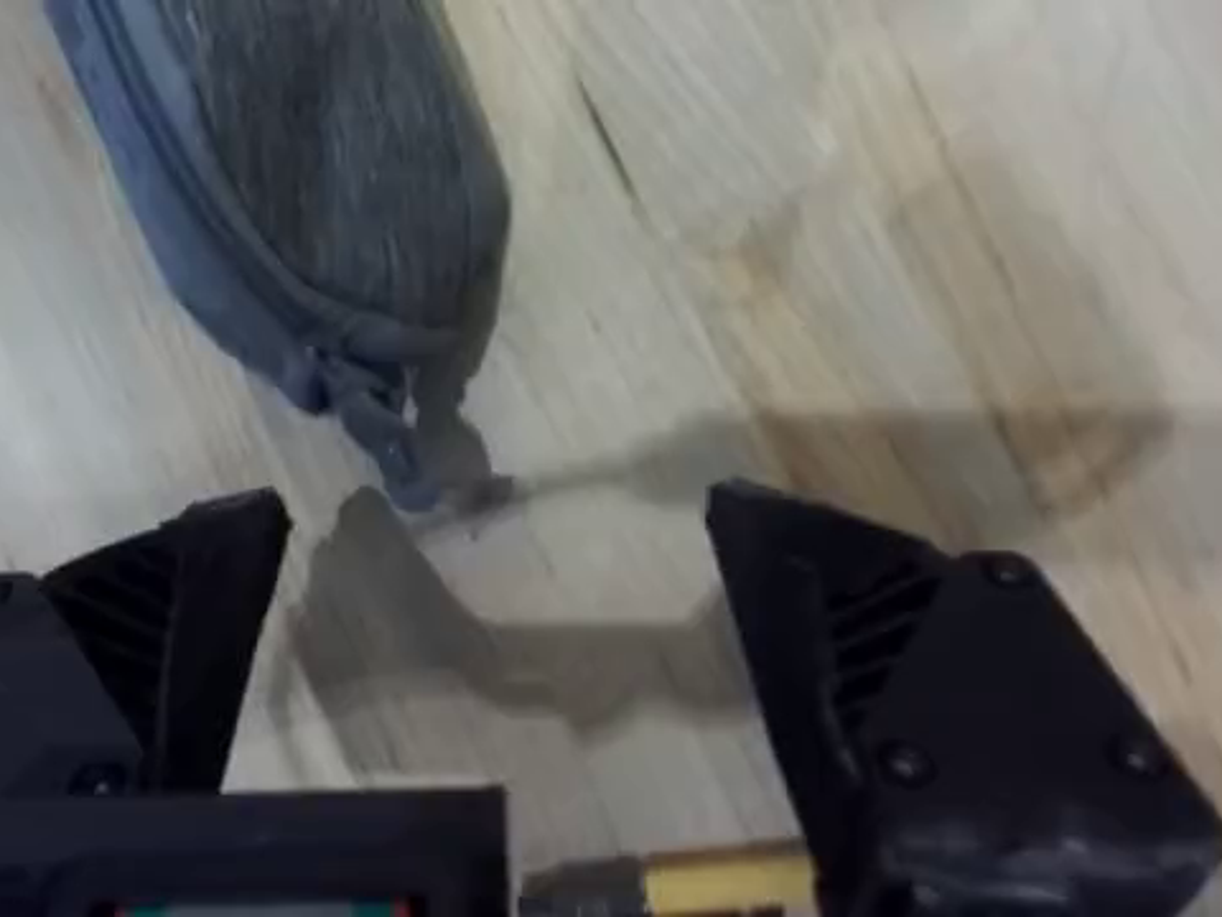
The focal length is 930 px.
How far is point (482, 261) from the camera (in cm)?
22.4
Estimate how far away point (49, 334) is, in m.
0.271
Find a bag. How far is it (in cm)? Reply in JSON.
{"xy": [291, 128], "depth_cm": 18.0}
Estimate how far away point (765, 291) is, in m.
0.219
